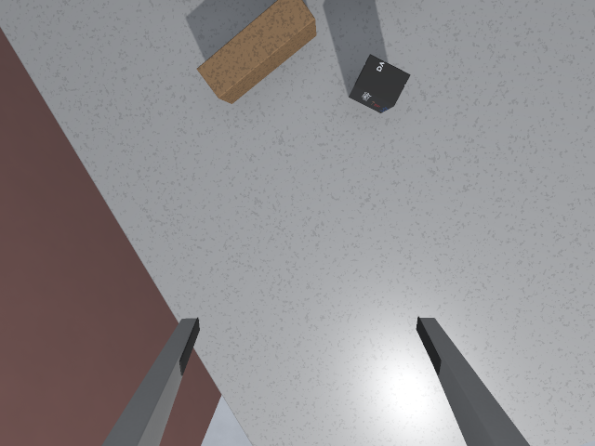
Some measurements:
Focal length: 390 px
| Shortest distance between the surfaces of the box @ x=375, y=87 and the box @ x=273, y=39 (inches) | 2 |
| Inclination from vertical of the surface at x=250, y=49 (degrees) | 90 |
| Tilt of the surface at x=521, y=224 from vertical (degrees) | 90 |
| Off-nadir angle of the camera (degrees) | 12 |
